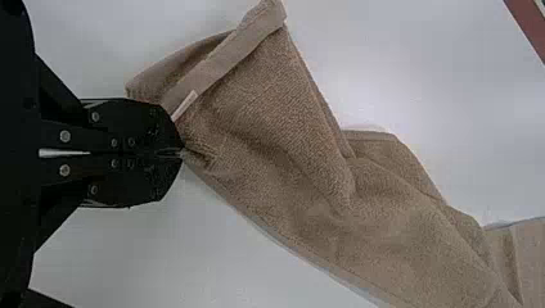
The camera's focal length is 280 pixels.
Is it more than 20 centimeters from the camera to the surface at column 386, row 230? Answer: yes
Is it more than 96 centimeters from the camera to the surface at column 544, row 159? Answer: no
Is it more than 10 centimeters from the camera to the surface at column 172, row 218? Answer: yes
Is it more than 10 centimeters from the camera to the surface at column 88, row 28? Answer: yes
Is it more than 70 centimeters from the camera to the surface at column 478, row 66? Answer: no
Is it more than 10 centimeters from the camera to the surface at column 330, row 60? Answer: yes
